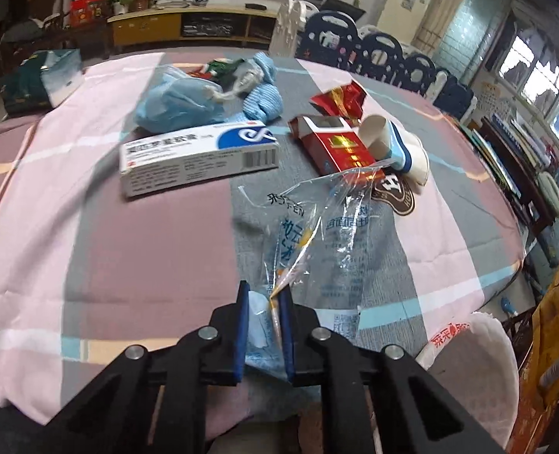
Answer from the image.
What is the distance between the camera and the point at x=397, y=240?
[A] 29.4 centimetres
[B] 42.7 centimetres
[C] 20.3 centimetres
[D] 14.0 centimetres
[C] 20.3 centimetres
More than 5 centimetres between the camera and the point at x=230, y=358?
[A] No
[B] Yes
[B] Yes
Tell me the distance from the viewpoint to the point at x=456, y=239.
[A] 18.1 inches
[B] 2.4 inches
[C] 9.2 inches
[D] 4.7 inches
[C] 9.2 inches
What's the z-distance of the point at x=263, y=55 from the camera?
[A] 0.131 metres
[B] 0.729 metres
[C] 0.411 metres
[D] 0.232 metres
[D] 0.232 metres
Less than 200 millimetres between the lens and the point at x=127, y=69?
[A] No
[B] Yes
[A] No
